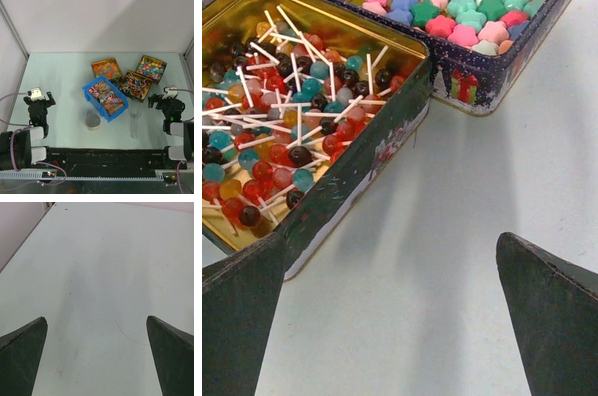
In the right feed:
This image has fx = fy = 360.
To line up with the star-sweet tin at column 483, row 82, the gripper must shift right.
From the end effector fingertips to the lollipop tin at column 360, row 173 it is 3.2 in.
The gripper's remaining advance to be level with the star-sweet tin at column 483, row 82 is 5.1 in.
